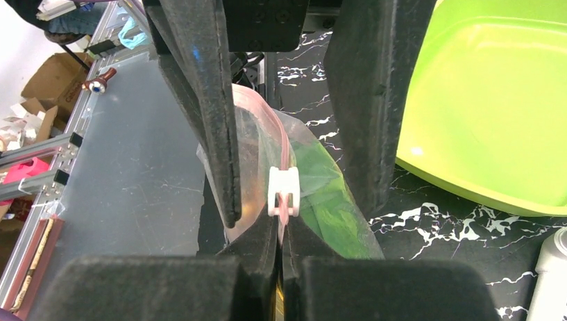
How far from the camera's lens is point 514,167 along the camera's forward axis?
0.389 m

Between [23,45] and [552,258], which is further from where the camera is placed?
[23,45]

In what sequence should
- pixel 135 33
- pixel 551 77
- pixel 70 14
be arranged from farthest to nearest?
pixel 70 14 > pixel 135 33 > pixel 551 77

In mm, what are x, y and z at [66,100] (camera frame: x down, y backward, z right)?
(-418, -2088, -1509)

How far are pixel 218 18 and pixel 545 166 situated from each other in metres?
0.463

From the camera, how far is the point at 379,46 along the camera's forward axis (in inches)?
3.47

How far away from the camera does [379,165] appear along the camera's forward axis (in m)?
0.095

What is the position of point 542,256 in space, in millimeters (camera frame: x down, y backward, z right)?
(103, -320, 281)

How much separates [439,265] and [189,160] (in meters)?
0.602

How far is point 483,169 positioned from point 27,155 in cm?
101.9

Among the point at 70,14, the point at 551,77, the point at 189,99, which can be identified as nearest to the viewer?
the point at 189,99

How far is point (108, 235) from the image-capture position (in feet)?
1.885

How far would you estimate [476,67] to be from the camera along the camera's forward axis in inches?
18.92

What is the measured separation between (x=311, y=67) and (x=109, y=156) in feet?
1.638

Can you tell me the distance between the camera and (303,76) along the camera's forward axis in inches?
23.90

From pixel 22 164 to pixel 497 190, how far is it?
3.475ft

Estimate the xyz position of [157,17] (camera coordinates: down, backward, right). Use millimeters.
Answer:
(-52, -109, -45)

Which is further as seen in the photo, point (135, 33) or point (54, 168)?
point (135, 33)

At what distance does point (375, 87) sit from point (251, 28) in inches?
2.53

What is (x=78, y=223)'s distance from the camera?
621 mm

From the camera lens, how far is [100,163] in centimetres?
69.3

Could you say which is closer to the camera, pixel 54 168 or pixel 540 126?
pixel 540 126

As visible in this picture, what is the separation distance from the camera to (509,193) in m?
0.376
